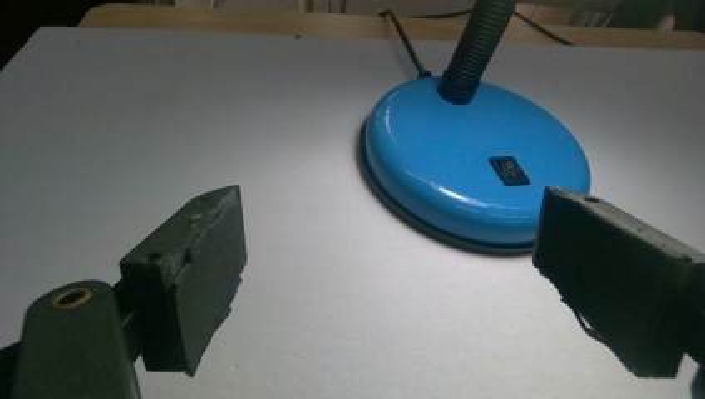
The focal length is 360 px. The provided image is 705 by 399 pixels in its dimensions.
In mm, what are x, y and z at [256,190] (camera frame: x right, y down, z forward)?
(-55, -5, 207)

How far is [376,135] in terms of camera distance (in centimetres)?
21.6

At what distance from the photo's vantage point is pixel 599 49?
399 mm

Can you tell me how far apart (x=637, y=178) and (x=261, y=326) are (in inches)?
10.73

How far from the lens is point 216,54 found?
0.299 metres

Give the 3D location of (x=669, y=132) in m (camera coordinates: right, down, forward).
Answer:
(0.268, -0.057, 0.303)

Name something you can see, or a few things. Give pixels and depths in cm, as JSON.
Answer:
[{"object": "small black rocker switch", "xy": [509, 170], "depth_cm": 20.2}]

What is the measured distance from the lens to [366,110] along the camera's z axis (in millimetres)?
270

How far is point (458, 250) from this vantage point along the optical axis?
0.196 meters

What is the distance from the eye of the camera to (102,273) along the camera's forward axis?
0.535 feet

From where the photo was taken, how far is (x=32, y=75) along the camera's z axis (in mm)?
254

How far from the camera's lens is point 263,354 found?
5.84 inches

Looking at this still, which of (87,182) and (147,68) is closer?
(87,182)

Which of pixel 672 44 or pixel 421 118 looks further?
pixel 672 44

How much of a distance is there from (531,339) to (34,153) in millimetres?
284

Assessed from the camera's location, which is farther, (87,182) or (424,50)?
(424,50)

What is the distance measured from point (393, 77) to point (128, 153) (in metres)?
0.205

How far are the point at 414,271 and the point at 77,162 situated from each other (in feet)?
0.656
